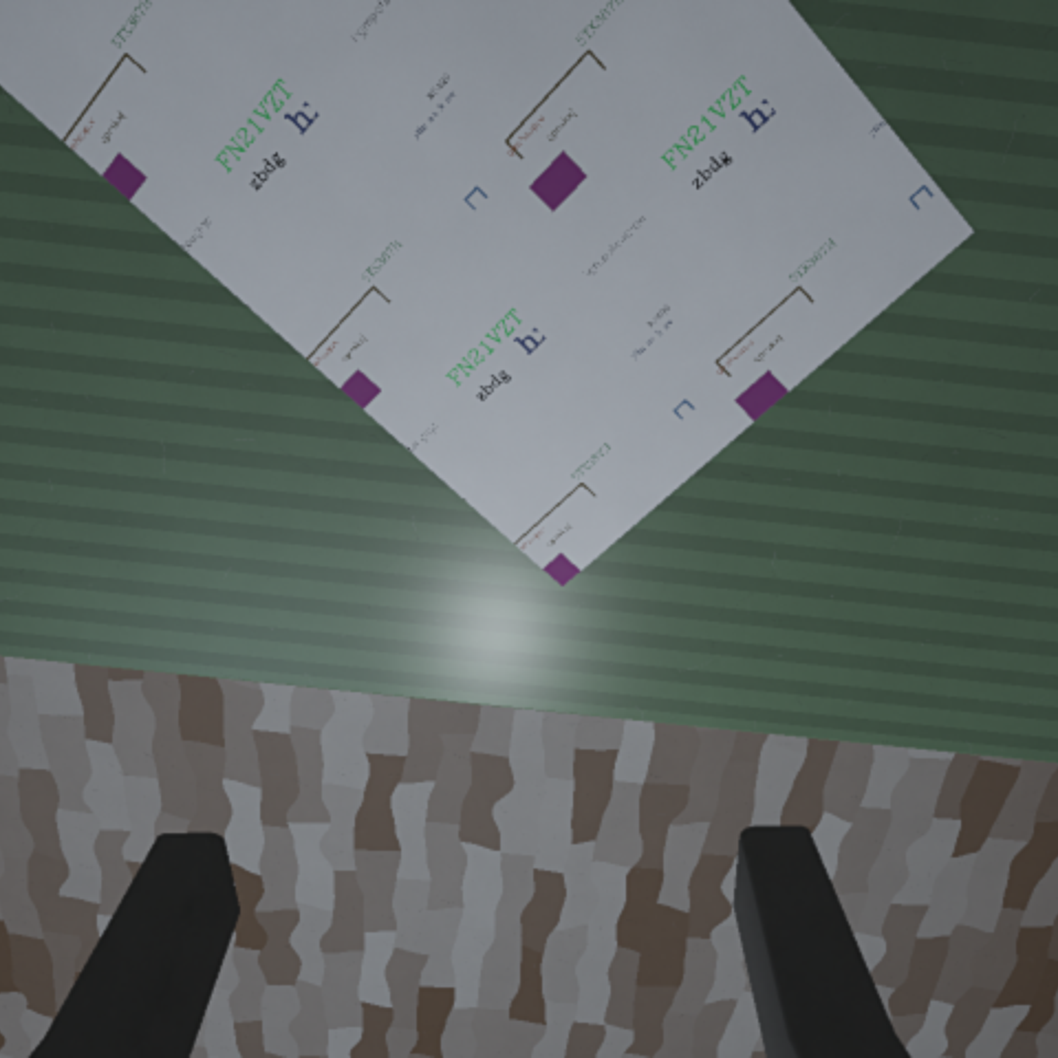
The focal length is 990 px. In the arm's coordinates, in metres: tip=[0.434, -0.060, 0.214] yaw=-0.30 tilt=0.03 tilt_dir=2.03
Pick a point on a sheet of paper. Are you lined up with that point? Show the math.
Sheet of paper: pixel (505, 214)
Spot straight below the gripper: (538, 339)
Gap right in the image: about -0.011 m
Gap up in the image: about 0.047 m
Image right, in the arm's axes = (cos(yaw), sin(yaw)) = (cos(-0.30), sin(-0.30)) = (0.955, -0.296)
Image up, in the arm's axes = (-sin(yaw), cos(yaw)) = (0.296, 0.955)
Move = gap right * image right + gap up * image up = -0.011 * (0.955, -0.296) + 0.047 * (0.296, 0.955) = (0.003, 0.048) m
New position = tip + move = (0.434, -0.060) + (0.003, 0.048) = (0.437, -0.012) m
Length of the move = sqrt(0.003^2 + 0.048^2) = 0.048 m
Lined up (within 0.02 m)? 0.048 >= 0.02, so no
